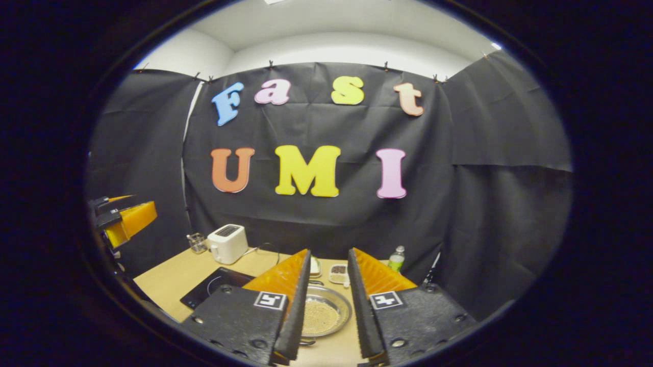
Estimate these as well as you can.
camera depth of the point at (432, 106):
32.6 inches
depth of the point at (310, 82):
36.5 inches
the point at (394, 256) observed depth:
22.6 inches
